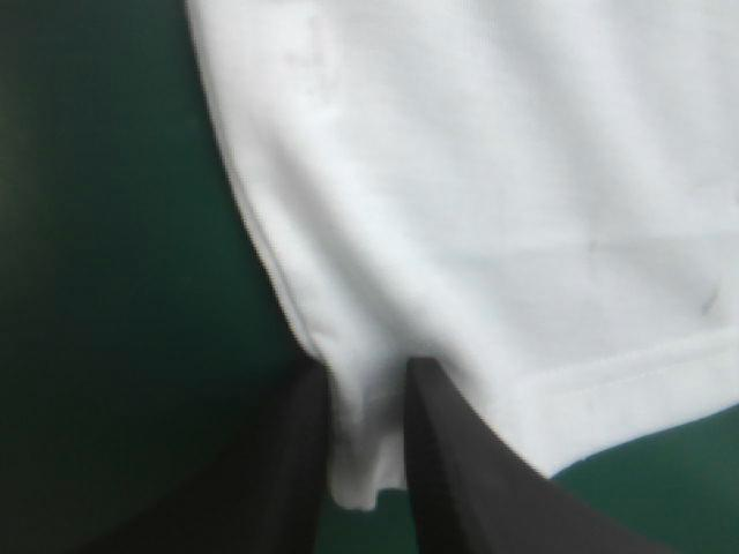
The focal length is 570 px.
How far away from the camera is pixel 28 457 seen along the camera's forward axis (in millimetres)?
107

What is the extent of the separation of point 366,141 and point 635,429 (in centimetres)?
10.0

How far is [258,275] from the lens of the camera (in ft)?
0.353

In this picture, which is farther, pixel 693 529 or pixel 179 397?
pixel 693 529

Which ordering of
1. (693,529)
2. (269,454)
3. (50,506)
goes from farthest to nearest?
(693,529)
(50,506)
(269,454)

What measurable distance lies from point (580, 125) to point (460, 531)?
8.4 cm

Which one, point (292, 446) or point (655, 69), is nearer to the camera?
point (292, 446)

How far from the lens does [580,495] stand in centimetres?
14.6

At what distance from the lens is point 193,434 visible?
11.4 centimetres

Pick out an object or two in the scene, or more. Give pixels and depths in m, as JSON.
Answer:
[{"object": "T-shirt", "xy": [485, 209], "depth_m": 0.116}]

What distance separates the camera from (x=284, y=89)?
9.7 cm

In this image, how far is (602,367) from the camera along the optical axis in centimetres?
13.7

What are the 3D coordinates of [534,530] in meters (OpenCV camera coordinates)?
(0.018, 0.030, 0.062)

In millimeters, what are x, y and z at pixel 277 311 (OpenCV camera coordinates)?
(-17, 12, 110)

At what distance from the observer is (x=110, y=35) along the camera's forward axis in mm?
91

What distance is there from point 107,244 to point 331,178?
0.133 feet

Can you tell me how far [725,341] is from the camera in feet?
0.467
